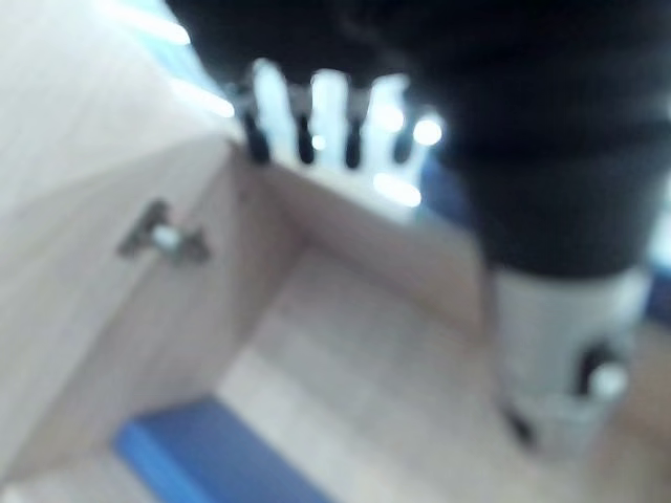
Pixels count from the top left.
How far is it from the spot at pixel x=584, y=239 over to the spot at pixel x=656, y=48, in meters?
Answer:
Around 0.035 m.
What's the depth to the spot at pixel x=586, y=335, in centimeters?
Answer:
Around 8.9 cm.
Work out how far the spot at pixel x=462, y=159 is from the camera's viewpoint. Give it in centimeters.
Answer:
Around 6.9 cm.
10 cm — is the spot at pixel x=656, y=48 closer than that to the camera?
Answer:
Yes.
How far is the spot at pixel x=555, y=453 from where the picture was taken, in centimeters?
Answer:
Around 12.9 cm.
